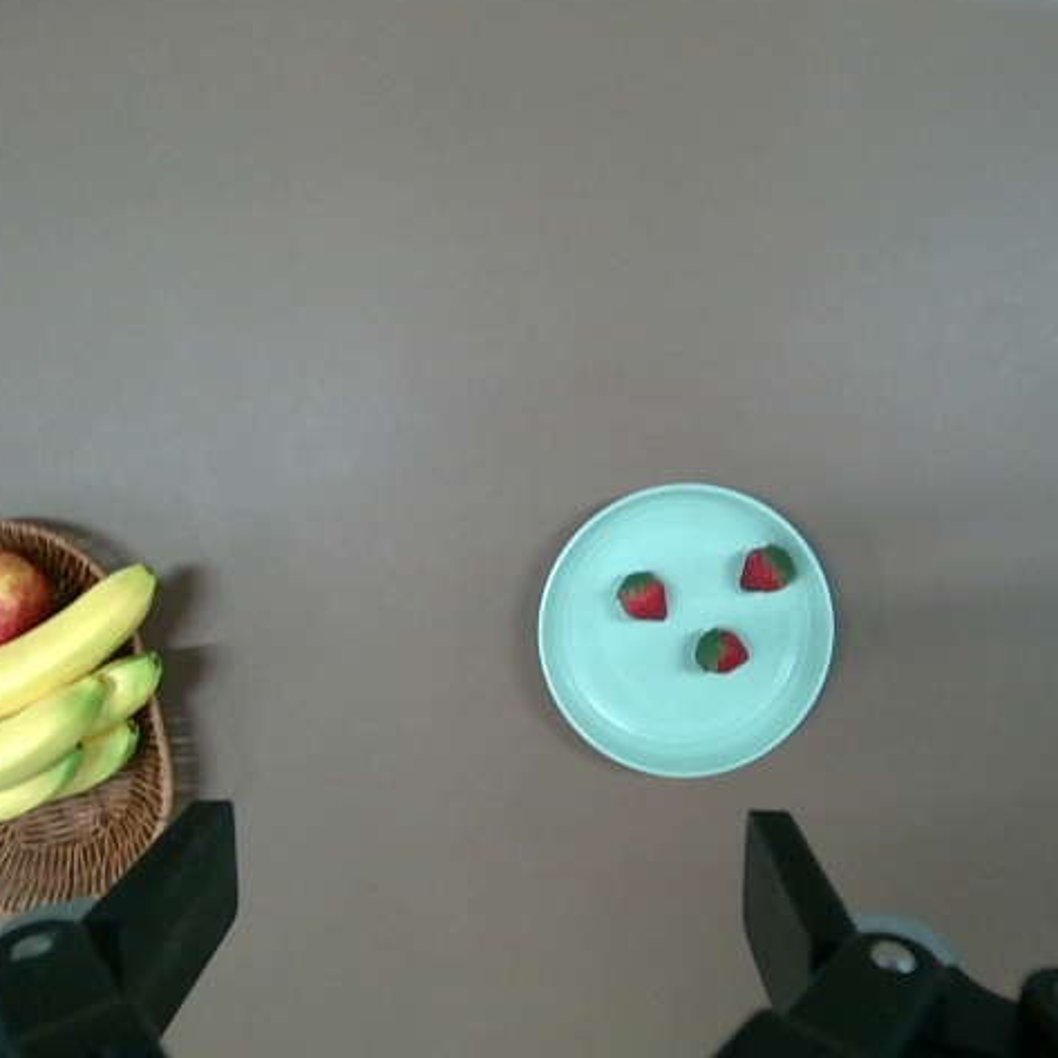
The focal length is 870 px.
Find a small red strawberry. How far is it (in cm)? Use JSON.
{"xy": [640, 593], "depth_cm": 57.6}
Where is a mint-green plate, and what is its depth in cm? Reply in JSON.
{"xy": [625, 678], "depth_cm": 60.6}
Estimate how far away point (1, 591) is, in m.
0.544
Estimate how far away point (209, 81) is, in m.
0.583
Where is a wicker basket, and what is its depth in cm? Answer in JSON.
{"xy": [63, 851], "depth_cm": 61.4}
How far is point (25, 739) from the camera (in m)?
0.513
